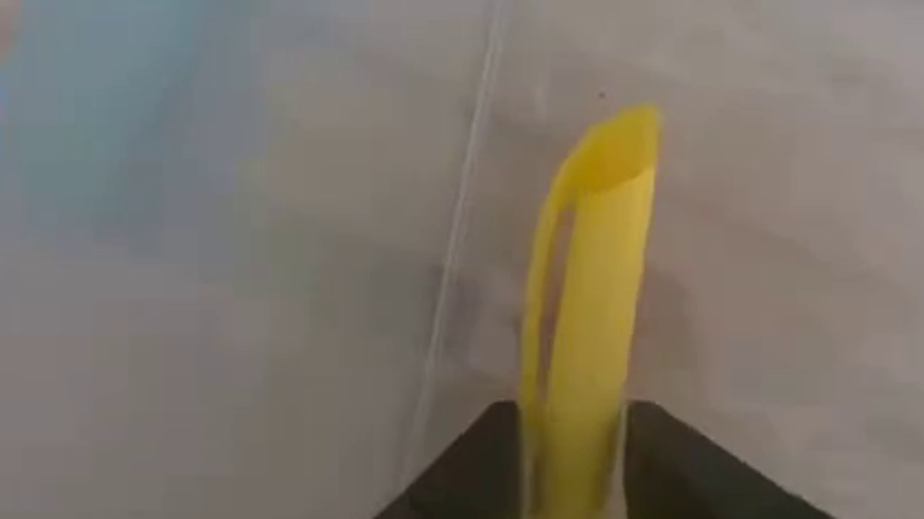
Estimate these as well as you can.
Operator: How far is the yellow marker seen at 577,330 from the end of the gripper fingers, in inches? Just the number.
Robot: 0.7
